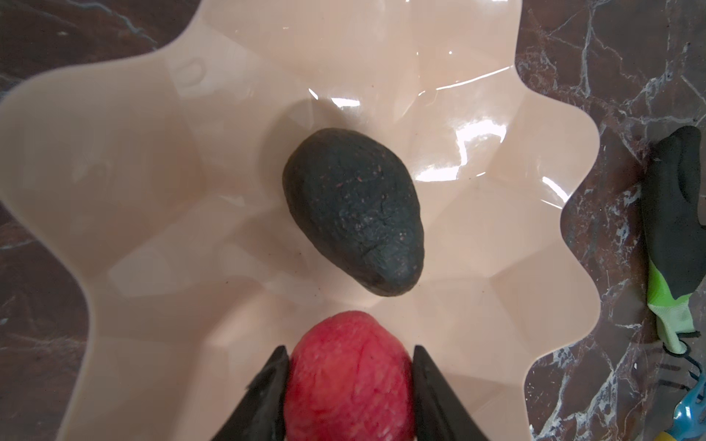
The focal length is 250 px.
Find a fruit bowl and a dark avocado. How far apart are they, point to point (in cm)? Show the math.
Fruit bowl: at (148, 146), depth ~ 8.3 cm
Dark avocado: at (346, 181), depth ~ 10.0 cm
Difference across the image ~ 6.7 cm
Depth difference = 10.0 - 8.3 = 1.7 cm
Total distance = sqrt(difference across the image**2 + depth difference**2) = sqrt(6.7**2 + 1.7**2) = 6.9 cm
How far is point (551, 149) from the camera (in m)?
0.147
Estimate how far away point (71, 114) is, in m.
0.066
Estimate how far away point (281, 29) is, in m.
0.099
